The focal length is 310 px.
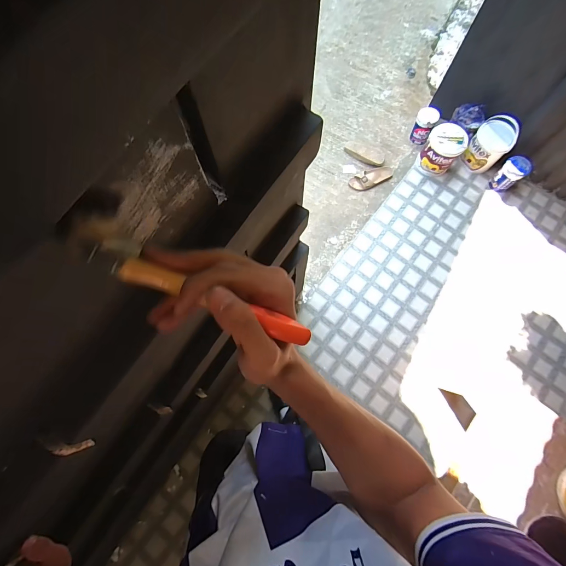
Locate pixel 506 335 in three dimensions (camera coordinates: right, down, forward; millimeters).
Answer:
(1169, 273, 1600)

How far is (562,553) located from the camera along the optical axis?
891 millimetres

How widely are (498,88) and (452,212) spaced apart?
0.59m

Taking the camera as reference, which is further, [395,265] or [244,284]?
[395,265]

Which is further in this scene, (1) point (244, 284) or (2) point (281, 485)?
(2) point (281, 485)

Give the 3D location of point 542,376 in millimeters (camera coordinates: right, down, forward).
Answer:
(1201, 433, 1418)

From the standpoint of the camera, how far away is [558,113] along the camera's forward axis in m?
1.36

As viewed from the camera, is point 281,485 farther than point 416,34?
No

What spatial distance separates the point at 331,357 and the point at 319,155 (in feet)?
3.84

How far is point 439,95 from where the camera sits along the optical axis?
1.69m

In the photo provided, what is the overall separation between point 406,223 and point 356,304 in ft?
1.70

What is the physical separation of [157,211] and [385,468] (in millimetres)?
344

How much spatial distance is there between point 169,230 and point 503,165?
1.86 meters

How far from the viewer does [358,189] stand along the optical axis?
1707 millimetres

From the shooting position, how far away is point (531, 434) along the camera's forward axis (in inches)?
40.03

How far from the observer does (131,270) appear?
198mm

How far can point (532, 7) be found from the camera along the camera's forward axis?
1.22m

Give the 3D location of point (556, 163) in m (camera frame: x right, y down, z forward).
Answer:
(1.359, -0.593, 1.518)

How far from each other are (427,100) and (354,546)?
2.27 metres

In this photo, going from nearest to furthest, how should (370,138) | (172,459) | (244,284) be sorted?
(244,284), (172,459), (370,138)

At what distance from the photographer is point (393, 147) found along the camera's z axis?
178.1cm

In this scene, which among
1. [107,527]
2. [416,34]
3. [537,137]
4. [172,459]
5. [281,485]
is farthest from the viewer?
[416,34]

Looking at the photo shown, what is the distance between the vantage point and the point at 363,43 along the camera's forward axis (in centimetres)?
206.4
